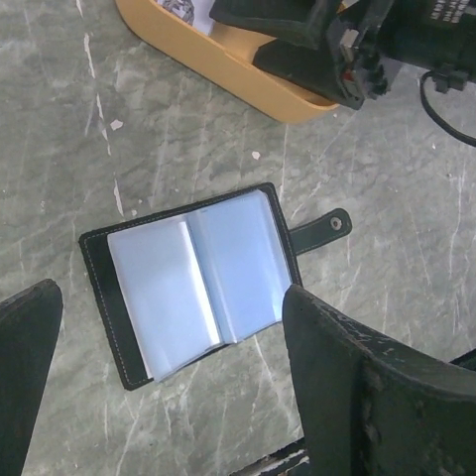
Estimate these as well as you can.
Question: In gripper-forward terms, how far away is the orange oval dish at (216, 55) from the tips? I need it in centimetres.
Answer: 19.5 centimetres

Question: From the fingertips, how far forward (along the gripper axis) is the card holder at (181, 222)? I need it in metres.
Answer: 0.113 metres

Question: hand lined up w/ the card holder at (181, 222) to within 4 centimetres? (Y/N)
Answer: N

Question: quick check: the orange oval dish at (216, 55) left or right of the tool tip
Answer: right

